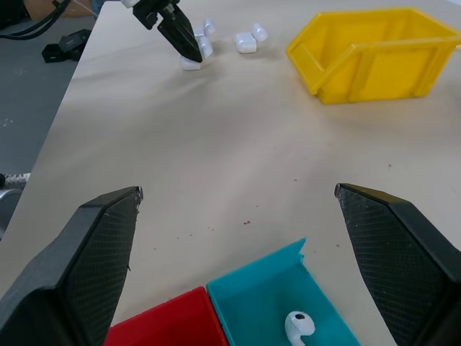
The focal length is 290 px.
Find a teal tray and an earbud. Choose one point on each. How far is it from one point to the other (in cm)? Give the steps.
Teal tray: at (253, 298), depth ≈ 18.7 cm
Earbud: at (300, 324), depth ≈ 16.7 cm
Difference across the image ≈ 2.6 cm
Depth difference = 18.7 − 16.7 = 2.0 cm
Distance = √(difference across the image² + depth difference²) = √(2.6² + 2.0²) = 3.3 cm
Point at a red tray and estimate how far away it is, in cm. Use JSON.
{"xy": [155, 331], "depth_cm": 16.9}
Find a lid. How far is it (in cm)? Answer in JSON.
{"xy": [408, 263], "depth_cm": 6.6}
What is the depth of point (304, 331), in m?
0.17
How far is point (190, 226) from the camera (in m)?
0.24
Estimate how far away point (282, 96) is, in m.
0.38
